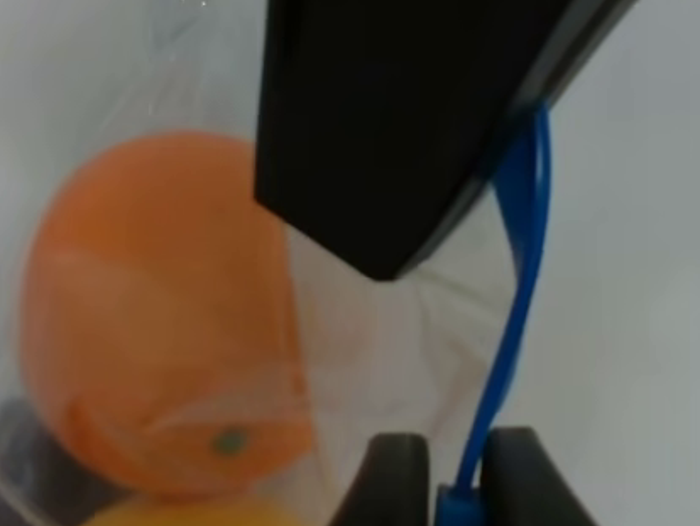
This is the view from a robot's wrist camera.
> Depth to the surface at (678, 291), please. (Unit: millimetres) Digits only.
226
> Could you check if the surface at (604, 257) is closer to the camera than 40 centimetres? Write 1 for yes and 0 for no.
1
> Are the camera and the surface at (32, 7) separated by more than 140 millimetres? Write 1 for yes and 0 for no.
1
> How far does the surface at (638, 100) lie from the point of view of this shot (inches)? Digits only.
9.3
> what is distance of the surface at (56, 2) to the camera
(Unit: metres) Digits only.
0.315
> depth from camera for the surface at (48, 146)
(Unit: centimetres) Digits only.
30.6
